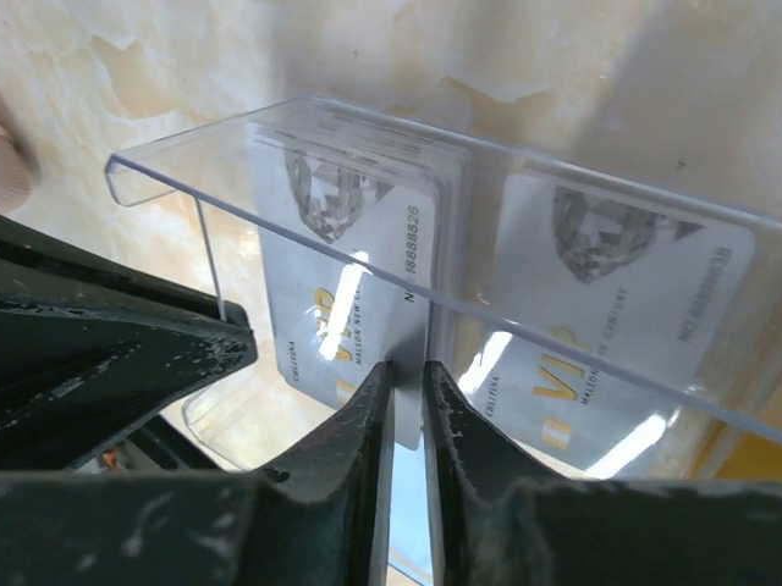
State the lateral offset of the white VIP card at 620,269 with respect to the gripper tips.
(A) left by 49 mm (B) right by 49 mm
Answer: (B)
